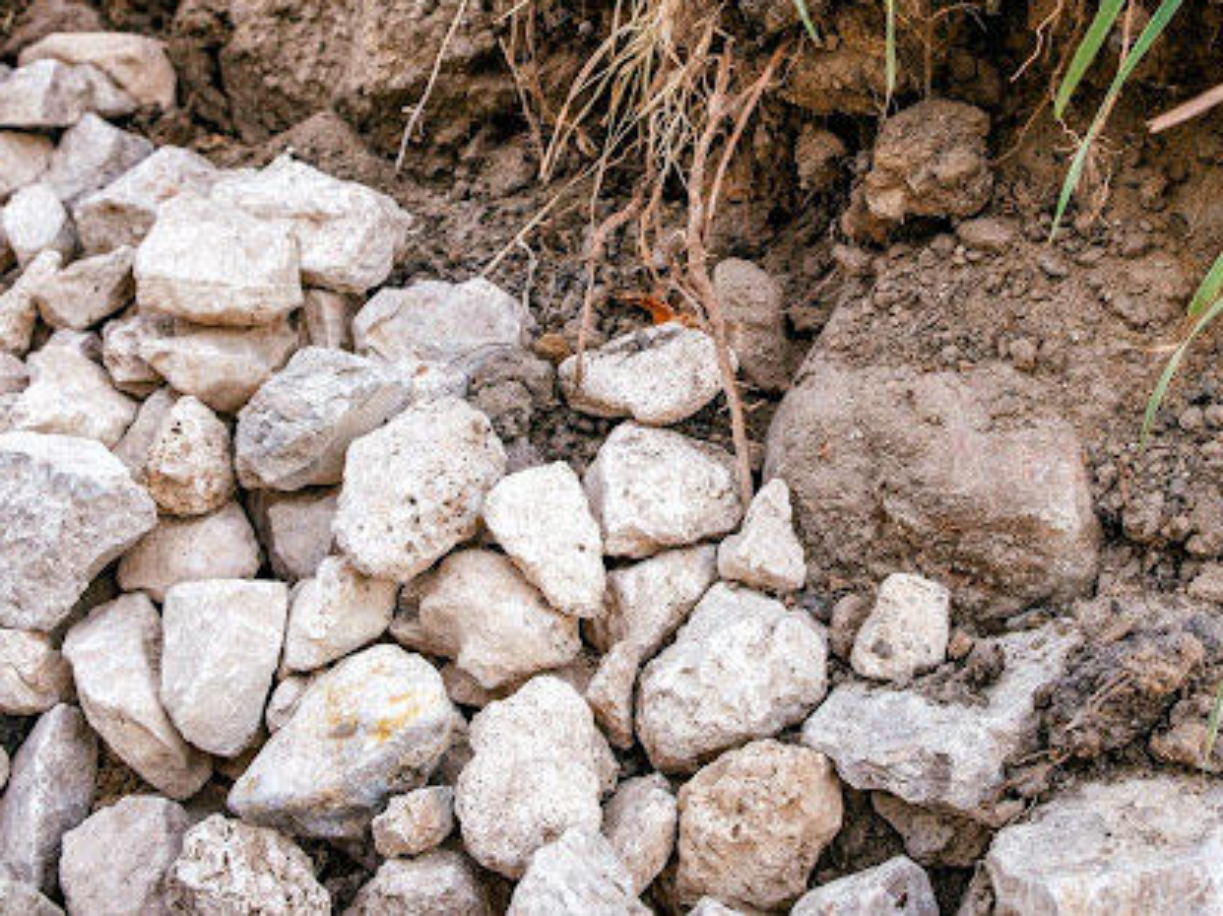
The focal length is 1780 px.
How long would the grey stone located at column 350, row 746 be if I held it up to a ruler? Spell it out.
Ninety-four millimetres
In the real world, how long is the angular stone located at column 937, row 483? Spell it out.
One hundred forty-seven millimetres
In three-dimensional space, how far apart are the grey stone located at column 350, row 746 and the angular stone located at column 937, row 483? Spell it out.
Two hundred sixty-two millimetres
